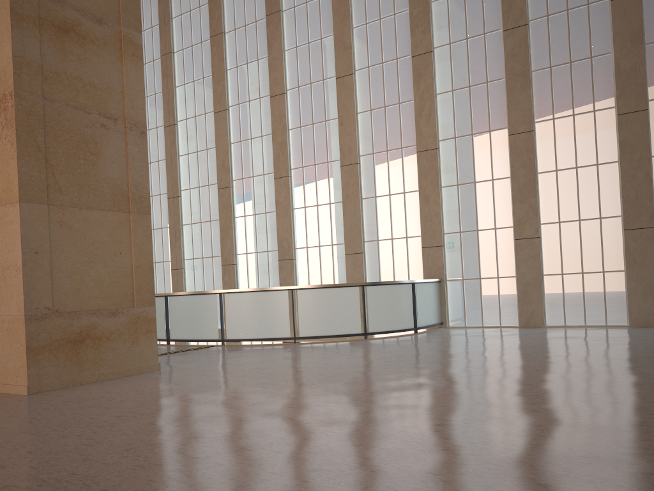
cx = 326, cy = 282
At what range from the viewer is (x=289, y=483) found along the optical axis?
16.0 feet

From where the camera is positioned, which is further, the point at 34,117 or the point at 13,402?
the point at 34,117

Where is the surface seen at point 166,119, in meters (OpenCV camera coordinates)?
(-7.86, -7.95, 27.65)

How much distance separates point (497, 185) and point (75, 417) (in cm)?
1558

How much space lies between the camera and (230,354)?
50.1ft

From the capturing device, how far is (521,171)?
61.4ft

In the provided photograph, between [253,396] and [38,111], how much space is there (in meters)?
6.85

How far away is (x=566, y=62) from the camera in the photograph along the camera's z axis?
18028 mm

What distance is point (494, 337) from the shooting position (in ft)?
52.5

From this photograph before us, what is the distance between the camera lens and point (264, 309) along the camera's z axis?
17.4 m

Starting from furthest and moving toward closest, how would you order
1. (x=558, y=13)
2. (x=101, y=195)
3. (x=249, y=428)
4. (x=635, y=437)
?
(x=558, y=13), (x=101, y=195), (x=249, y=428), (x=635, y=437)

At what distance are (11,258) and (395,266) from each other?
1381cm

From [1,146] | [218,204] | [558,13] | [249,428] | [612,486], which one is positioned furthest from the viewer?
[218,204]

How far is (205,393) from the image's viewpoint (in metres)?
9.48

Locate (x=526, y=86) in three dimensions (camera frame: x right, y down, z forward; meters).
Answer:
(6.56, -6.44, 18.58)

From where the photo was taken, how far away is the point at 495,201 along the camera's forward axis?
1934 centimetres

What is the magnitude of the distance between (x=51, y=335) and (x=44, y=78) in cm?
494

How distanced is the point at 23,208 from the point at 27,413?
12.9 feet

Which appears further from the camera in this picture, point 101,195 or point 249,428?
point 101,195

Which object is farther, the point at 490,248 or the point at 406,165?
the point at 406,165

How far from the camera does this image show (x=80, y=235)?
11.3 meters

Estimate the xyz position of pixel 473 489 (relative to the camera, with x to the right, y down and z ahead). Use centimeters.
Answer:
(117, 164, 450)

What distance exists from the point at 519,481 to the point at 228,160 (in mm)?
22935
